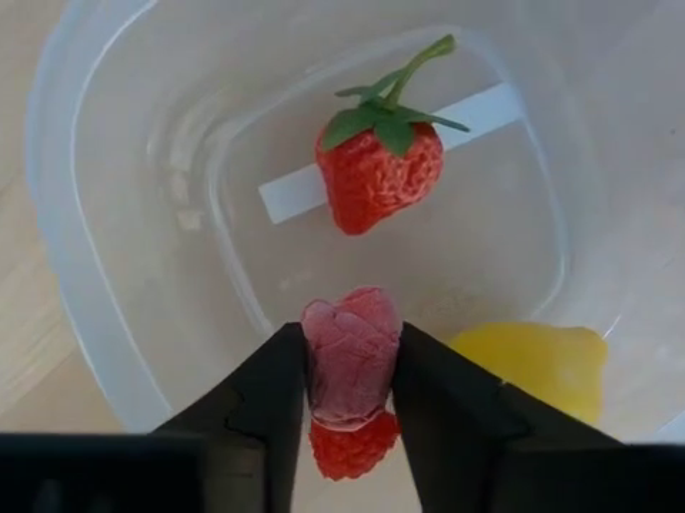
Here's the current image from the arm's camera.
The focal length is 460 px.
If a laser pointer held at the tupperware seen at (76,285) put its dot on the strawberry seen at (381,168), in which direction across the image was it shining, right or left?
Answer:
right
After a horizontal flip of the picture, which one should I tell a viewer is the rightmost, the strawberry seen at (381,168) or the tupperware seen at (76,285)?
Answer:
the tupperware
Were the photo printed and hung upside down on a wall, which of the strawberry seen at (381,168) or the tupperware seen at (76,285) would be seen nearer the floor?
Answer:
the strawberry
